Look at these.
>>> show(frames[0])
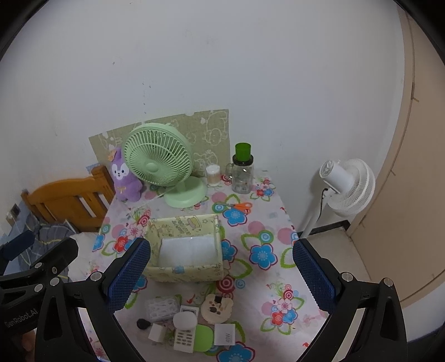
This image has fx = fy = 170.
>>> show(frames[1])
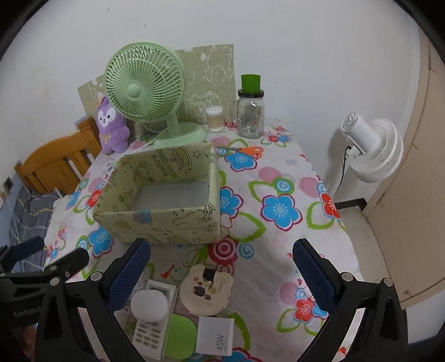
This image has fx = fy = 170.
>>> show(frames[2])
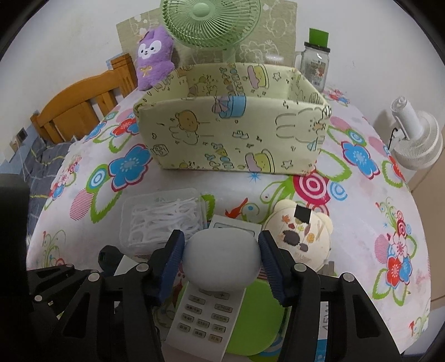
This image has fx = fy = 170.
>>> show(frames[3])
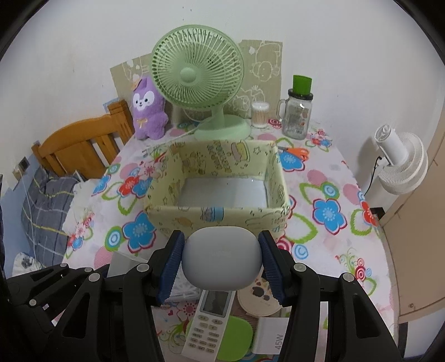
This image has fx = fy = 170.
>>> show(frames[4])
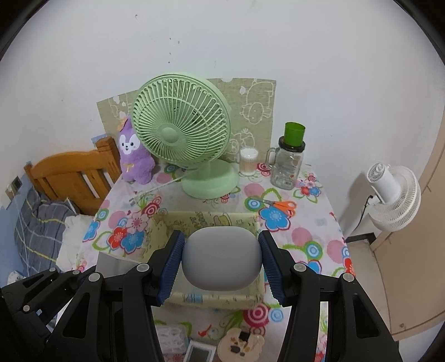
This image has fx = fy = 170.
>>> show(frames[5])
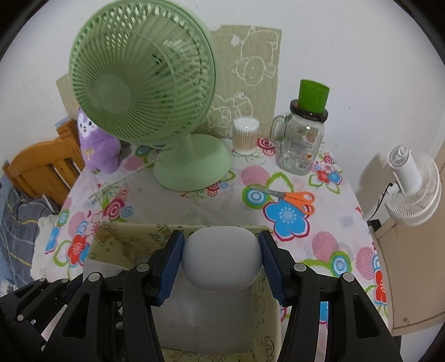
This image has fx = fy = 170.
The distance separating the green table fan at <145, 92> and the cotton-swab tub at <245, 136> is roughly 23.9cm.
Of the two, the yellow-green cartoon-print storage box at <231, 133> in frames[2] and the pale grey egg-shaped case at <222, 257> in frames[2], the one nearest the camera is the pale grey egg-shaped case.
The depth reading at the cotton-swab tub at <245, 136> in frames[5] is 34.1cm.
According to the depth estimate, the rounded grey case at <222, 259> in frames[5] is 10.1cm from the camera.
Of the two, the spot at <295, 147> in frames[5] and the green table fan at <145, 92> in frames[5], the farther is the spot at <295, 147> in frames[5].
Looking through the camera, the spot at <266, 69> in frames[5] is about 29.3cm away.
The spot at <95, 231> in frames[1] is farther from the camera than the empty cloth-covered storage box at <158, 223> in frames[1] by 8.5cm.
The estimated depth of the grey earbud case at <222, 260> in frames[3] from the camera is 10.1cm.
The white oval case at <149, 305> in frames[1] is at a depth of 16.9cm.
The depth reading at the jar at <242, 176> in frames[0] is 58.5cm.
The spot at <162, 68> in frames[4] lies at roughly 37.6cm from the camera.
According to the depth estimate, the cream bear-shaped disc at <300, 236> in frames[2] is 14.6cm from the camera.
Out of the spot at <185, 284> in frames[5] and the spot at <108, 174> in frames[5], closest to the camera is the spot at <185, 284> in frames[5].
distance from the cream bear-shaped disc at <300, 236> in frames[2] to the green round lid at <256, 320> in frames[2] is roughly 8.6cm
